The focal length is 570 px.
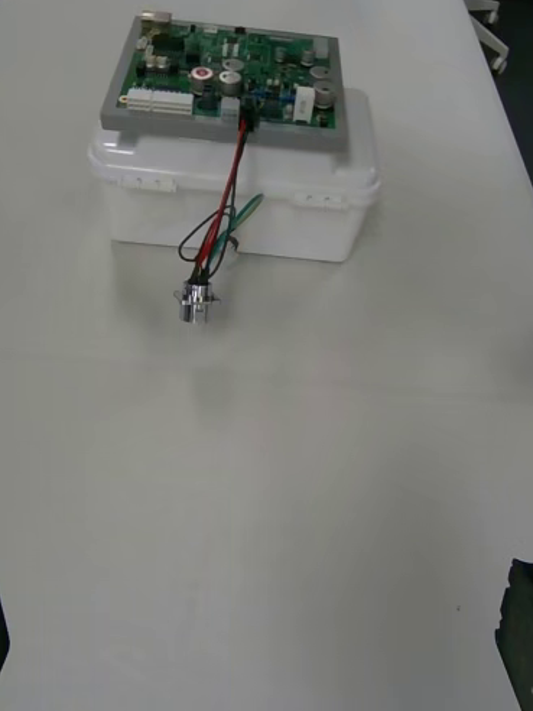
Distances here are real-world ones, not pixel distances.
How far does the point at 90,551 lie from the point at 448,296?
397 millimetres

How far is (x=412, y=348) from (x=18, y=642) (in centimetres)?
37.9

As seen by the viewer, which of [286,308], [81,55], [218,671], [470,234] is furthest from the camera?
[81,55]

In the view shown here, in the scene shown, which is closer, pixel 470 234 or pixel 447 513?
pixel 447 513

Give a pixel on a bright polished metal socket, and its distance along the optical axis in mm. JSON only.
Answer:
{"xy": [195, 301], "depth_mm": 445}

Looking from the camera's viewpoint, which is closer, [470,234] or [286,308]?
[286,308]

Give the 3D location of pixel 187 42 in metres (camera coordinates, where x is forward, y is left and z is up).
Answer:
(0.488, 0.071, 0.279)

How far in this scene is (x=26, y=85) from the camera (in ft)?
2.237

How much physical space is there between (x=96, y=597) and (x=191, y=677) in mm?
79

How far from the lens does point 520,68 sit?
2218 mm

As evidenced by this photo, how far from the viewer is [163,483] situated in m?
0.424

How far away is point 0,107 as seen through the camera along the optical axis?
0.652 meters

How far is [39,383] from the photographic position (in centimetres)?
45.9

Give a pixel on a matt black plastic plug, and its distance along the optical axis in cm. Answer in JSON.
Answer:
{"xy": [244, 127], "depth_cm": 42.8}

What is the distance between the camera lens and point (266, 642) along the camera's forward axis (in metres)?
0.373

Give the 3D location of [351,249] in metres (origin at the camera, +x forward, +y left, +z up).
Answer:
(0.534, -0.081, 0.101)

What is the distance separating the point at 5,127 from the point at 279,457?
0.496 meters

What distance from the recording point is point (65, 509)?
40.6 cm

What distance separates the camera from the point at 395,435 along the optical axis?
0.469m
